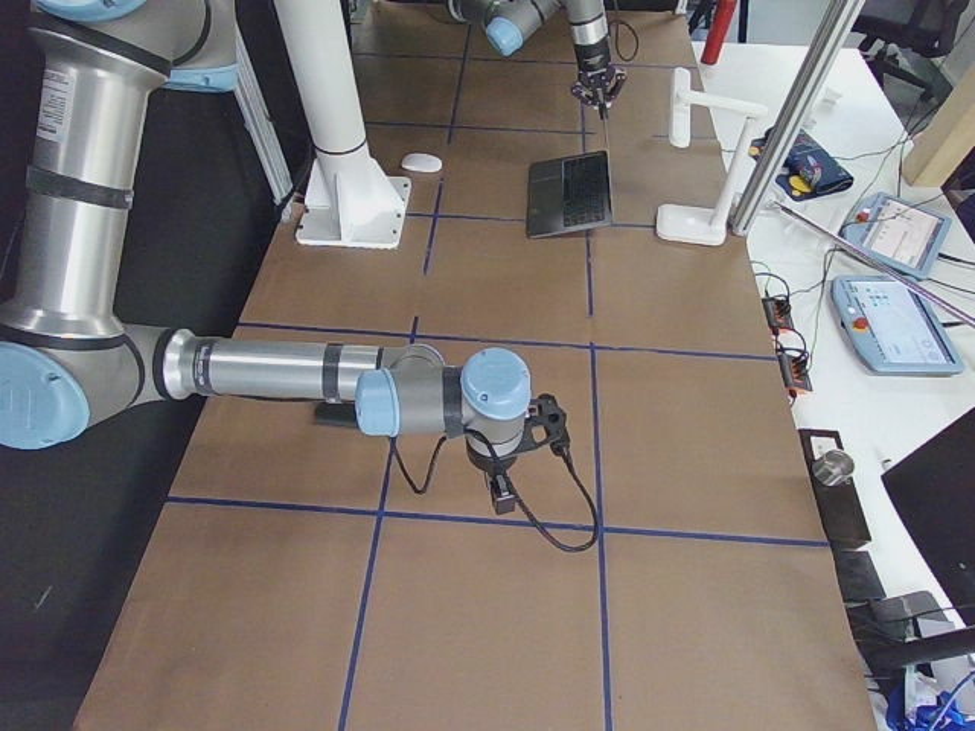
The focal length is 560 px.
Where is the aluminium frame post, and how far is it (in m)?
(835, 26), 1.020 m
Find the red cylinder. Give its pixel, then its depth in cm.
(716, 40), 205.7 cm
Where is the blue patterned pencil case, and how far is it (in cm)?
(811, 171), 171.4 cm
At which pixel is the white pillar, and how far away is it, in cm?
(314, 32), 105.7 cm
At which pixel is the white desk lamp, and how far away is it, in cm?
(680, 224), 143.8 cm
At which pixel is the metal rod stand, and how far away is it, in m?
(959, 309), 1.387 m
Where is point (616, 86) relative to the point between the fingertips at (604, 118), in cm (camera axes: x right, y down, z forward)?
0.9, -3.5, -8.6
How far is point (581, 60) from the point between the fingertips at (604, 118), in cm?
16.8
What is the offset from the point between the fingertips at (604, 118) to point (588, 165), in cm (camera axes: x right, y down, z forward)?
0.0, 4.5, 20.0
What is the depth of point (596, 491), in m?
1.05
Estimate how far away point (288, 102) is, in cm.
118.1
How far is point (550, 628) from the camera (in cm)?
91.6
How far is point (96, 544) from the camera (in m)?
1.00
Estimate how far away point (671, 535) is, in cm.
100.3
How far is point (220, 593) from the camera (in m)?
0.95
